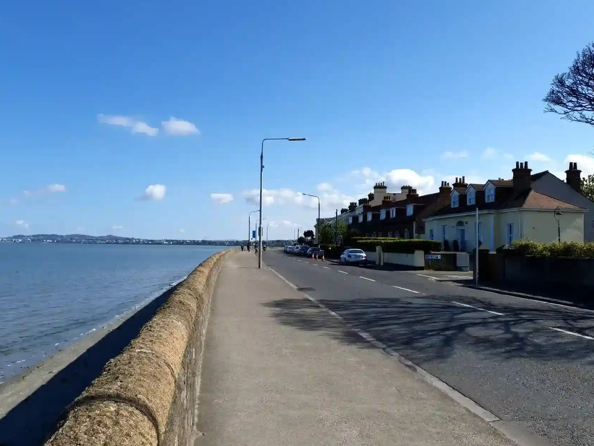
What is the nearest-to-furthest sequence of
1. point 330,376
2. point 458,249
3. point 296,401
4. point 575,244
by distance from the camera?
1. point 296,401
2. point 330,376
3. point 575,244
4. point 458,249

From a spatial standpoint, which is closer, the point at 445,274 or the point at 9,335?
the point at 9,335

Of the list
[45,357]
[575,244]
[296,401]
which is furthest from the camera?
[575,244]

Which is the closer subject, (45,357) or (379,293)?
(45,357)

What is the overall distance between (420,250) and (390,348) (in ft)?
96.3

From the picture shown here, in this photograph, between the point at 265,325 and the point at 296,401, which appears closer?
the point at 296,401

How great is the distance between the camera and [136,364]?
4412 millimetres

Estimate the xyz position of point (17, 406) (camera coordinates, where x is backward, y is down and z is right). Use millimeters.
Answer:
(-10094, 3358, -5122)

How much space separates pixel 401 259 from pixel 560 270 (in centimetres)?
2026

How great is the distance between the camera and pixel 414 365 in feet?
28.2

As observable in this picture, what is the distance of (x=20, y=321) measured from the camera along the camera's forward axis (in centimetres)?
2227

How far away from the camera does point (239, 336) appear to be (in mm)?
10821

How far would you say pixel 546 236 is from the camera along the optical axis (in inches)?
1575

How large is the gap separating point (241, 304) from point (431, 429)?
35.8 ft

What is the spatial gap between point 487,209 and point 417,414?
39769mm

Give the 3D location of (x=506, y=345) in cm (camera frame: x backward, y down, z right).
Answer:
(-1021, 222, 381)

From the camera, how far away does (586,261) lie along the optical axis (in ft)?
69.7

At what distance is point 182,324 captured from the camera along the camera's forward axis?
668cm

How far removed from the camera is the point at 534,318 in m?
14.0

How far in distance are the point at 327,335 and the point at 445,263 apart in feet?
93.2

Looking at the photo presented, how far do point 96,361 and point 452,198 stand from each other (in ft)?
143

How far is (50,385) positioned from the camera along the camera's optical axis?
37.5ft

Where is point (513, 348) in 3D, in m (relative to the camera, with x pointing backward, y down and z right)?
(-9.93, 2.21, 3.82)
